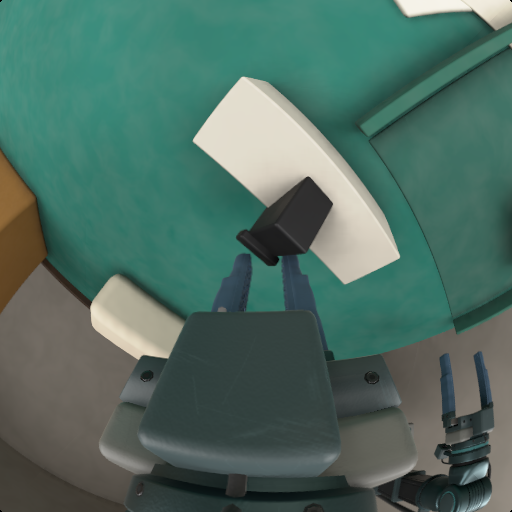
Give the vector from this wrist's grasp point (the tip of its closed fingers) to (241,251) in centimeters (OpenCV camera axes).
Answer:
(-2.8, -1.1, 13.1)

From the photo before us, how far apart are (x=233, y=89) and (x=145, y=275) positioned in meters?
0.411

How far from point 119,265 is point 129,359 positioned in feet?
8.413

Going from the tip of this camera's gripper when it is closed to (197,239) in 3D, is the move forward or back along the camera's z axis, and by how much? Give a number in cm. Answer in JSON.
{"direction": "forward", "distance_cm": 13.8}

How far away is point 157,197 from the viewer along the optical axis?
27.1 centimetres

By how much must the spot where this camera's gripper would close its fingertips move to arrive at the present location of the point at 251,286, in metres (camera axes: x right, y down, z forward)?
(-0.016, 0.044, 0.178)

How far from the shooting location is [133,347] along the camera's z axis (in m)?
0.401

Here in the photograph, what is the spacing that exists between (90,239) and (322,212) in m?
0.500

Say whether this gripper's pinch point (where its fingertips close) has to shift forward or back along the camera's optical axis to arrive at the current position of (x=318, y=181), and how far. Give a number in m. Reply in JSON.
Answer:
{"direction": "back", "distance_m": 0.033}

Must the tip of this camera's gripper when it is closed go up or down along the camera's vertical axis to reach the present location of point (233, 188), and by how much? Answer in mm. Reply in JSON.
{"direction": "up", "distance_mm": 81}

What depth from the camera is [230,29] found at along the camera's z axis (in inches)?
4.62

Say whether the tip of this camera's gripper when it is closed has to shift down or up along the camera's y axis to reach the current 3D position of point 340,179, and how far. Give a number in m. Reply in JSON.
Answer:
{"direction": "up", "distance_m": 0.055}

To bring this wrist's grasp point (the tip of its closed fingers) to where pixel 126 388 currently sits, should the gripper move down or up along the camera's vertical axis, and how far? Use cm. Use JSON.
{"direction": "down", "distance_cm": 3.6}

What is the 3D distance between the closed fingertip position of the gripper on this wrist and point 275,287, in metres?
0.171

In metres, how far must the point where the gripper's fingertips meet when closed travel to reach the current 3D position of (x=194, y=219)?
0.155

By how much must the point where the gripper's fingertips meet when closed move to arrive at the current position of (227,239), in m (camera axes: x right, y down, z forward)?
(-0.047, -0.027, 0.123)

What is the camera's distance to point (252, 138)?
12.7 cm

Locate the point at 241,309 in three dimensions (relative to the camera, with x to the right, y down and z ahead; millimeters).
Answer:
(-8, 28, 112)

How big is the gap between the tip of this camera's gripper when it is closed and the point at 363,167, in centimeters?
13.3

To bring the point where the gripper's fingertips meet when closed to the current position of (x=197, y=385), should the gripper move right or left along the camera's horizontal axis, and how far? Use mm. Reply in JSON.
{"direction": "left", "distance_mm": 18}
